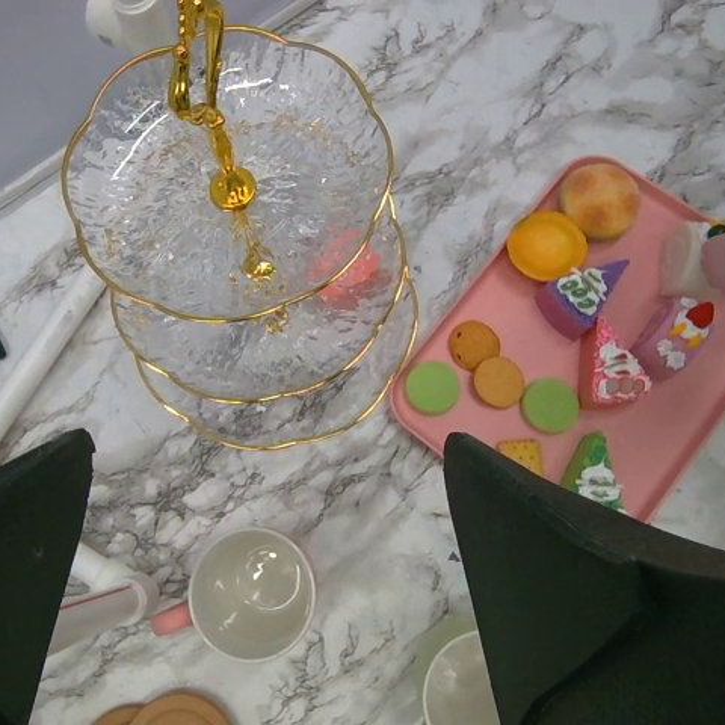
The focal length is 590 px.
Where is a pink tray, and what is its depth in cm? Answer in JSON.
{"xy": [656, 434], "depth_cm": 47.3}
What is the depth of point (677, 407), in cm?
47.6
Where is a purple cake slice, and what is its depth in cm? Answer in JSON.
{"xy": [571, 301], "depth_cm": 46.8}
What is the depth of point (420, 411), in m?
0.49
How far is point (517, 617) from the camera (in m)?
0.10
